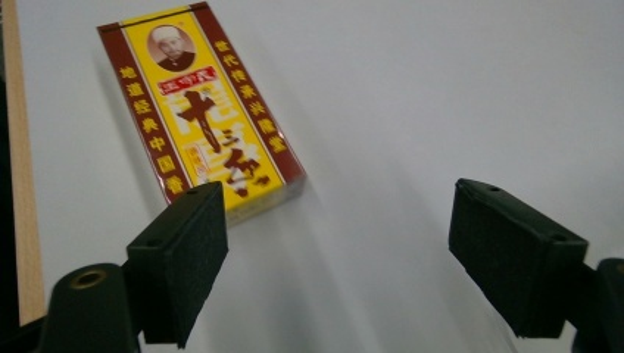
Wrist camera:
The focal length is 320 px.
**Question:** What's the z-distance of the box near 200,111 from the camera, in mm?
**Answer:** The camera is 149 millimetres from the box near 200,111.

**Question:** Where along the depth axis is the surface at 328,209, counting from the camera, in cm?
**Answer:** Depth: 16.6 centimetres.

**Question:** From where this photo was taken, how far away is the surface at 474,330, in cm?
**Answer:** I'd say 15.0 centimetres.

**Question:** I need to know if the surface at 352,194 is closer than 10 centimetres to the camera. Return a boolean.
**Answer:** false

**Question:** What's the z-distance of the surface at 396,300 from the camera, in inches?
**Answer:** Around 5.9 inches.

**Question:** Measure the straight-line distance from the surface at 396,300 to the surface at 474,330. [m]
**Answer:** Best guess: 0.040 metres.

